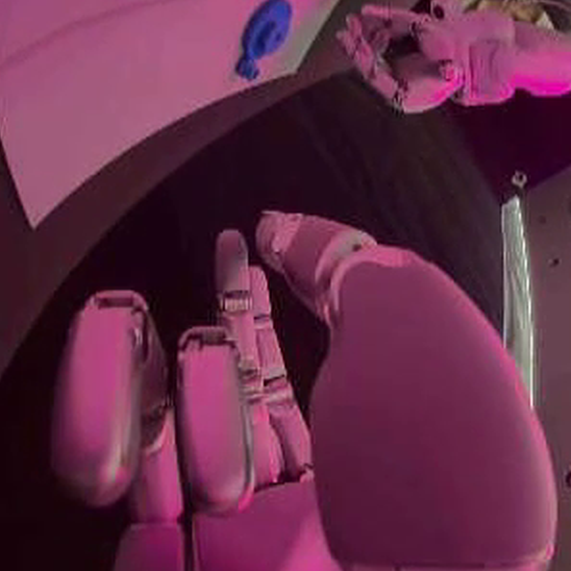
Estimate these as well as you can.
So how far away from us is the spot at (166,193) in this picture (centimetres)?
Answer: Maybe 29.2cm.
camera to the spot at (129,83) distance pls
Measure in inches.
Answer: Estimated at 5.9in.
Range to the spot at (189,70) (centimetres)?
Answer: About 19.3cm.
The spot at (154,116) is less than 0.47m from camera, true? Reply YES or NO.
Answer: YES.
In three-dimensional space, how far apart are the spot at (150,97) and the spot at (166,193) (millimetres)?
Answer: My estimate is 122mm.
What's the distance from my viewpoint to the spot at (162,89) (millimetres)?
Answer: The spot at (162,89) sits about 184mm away.
